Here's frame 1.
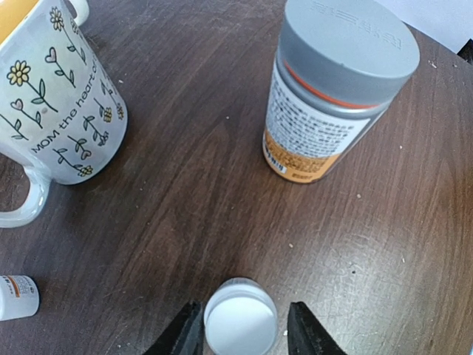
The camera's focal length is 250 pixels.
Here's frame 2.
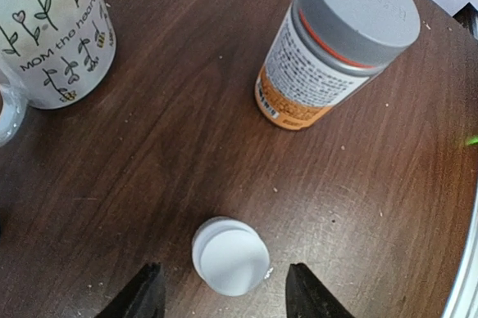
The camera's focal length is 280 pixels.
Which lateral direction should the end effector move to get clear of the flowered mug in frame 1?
right
